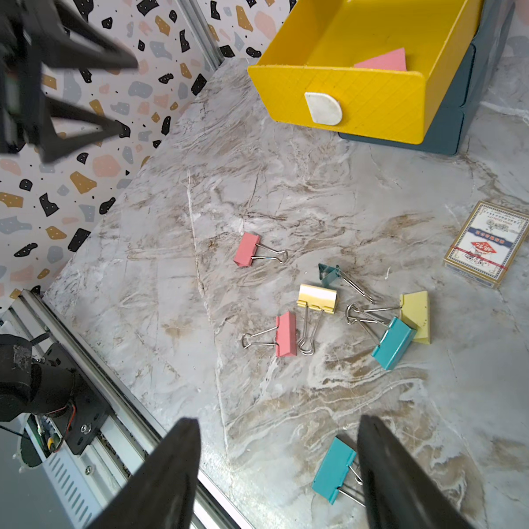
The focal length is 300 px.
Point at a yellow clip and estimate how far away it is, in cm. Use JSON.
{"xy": [317, 298], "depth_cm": 38.4}
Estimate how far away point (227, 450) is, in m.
0.355
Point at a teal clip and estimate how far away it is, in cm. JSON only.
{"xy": [396, 340], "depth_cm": 31.8}
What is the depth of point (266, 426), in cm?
35.2
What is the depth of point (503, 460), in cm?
26.7
